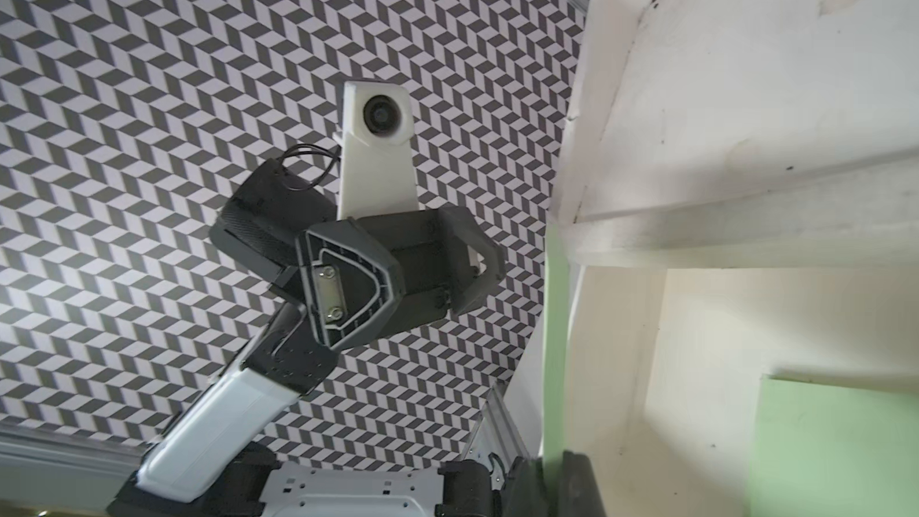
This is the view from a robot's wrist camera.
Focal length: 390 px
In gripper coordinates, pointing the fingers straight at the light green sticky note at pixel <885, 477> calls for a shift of 0.110 meters to the right and 0.027 meters down.
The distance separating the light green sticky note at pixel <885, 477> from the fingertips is 0.114 meters.
